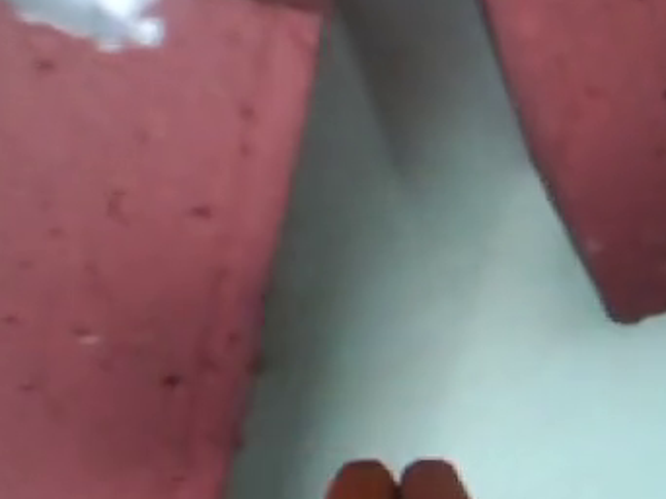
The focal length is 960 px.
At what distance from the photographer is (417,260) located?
0.162m

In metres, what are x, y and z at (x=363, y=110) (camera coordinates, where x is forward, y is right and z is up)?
(0.151, 0.005, 0.022)

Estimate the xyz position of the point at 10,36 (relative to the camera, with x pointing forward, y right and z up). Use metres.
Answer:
(0.097, -0.031, 0.021)

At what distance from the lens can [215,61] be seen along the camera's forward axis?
0.098 m

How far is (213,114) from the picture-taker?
100mm

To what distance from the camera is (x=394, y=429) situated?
0.175m

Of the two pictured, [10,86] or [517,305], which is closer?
[10,86]

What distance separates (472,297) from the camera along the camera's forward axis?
16.4cm

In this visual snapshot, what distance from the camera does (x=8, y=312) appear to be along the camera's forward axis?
0.108m

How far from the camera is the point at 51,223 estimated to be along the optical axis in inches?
4.11

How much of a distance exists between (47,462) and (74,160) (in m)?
0.038

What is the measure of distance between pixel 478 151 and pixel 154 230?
66mm

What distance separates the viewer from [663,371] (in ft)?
0.562

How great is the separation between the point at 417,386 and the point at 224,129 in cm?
8.4

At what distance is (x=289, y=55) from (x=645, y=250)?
0.157ft

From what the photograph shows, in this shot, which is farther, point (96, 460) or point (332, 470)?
point (332, 470)

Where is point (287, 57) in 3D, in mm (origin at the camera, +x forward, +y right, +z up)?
(99, -5, 19)

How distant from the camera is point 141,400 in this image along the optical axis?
0.371 ft

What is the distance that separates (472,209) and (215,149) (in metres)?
0.067

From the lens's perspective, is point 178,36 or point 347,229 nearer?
point 178,36
